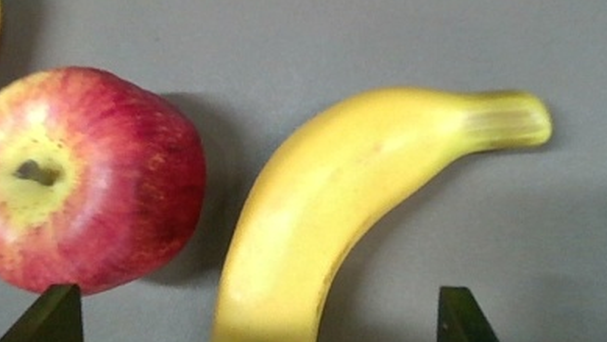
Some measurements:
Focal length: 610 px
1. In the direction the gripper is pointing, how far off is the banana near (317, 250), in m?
0.012 meters forward.
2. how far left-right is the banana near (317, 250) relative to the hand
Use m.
Estimate: 0.016 meters to the right.
